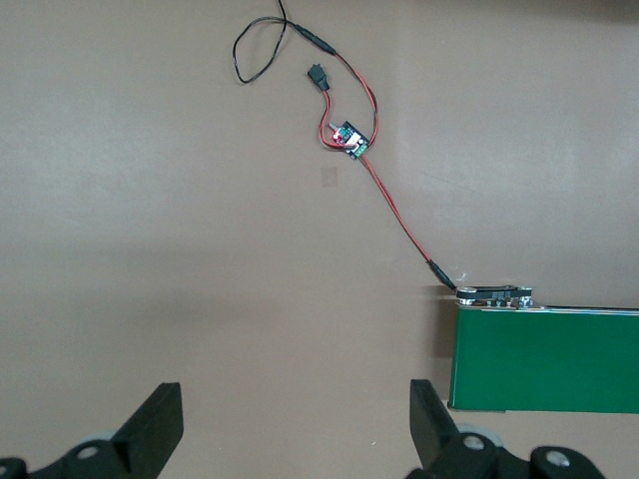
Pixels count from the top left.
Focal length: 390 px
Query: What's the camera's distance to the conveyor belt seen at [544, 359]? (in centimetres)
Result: ~55.2 centimetres
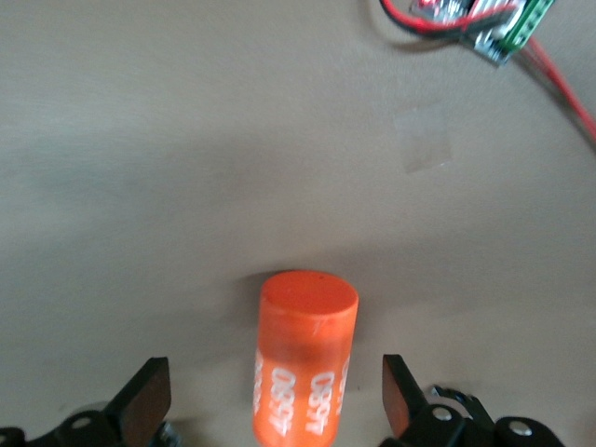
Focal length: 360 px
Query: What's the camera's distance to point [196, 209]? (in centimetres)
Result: ~17.8 centimetres
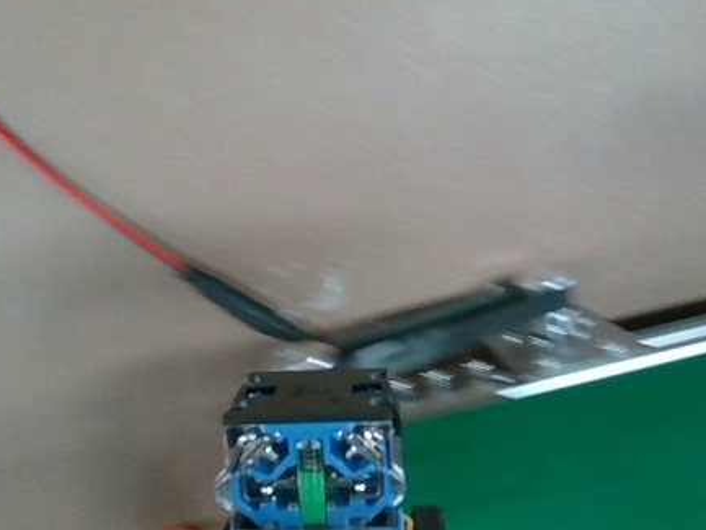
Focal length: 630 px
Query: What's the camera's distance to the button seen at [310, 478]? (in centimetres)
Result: ~12.1 centimetres
